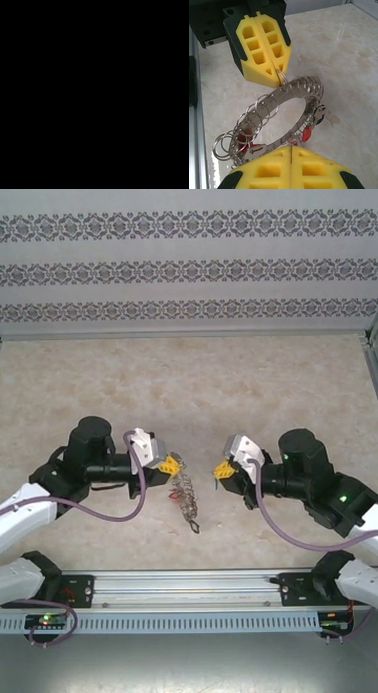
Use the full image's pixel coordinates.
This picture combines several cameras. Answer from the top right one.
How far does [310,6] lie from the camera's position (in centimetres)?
73.3

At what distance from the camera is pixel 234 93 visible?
1.346ft

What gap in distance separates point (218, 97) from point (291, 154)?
368 mm

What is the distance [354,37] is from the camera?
0.55 meters

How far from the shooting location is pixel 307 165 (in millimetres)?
70

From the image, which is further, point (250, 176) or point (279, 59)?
point (279, 59)

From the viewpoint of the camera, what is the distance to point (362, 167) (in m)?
0.28

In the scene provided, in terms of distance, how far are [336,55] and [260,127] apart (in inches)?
16.81

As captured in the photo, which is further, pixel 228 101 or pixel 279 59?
pixel 228 101

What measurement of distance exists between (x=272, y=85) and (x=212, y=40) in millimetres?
86

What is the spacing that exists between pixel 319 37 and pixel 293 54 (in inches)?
5.60

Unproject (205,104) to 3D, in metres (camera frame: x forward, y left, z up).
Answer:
(0.391, 0.195, -0.024)

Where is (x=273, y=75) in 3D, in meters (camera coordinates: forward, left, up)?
(0.140, 0.009, 0.017)

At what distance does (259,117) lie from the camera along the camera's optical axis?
0.14 meters

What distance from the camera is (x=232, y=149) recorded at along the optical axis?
15.6 cm

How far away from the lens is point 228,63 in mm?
484

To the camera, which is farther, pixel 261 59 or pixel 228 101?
pixel 228 101

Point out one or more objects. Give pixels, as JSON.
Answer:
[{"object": "grey band", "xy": [278, 95]}]
